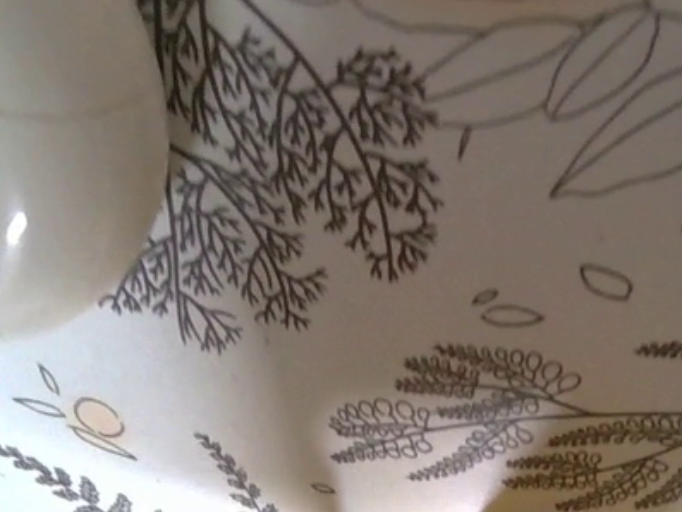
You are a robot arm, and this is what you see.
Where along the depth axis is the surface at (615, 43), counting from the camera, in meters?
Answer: approximately 0.053 meters
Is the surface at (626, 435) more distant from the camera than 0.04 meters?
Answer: yes
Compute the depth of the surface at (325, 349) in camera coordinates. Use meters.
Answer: approximately 0.078 meters
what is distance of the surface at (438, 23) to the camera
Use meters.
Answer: approximately 0.057 meters
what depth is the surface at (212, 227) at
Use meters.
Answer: approximately 0.075 meters
